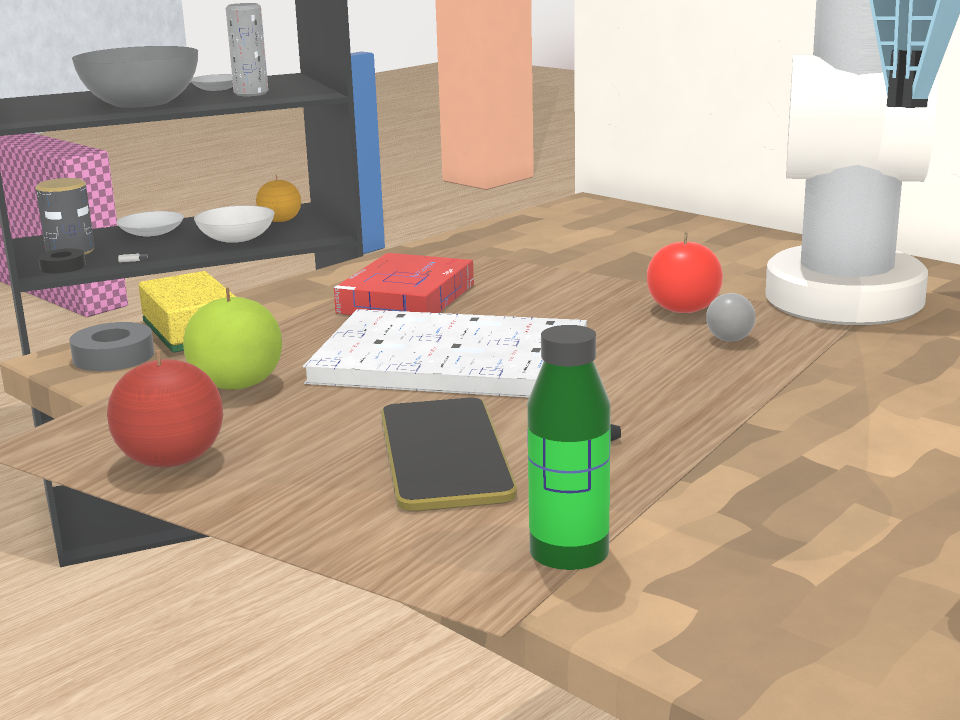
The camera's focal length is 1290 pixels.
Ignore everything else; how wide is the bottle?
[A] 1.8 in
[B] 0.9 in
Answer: [A] 1.8 in
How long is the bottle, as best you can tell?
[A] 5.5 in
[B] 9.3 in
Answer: [A] 5.5 in
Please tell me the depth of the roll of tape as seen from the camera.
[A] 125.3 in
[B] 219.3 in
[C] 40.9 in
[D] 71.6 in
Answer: [C] 40.9 in
